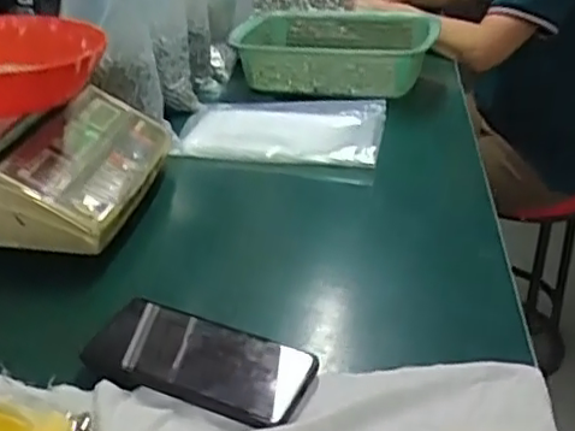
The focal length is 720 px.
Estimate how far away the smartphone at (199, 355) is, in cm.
51.9
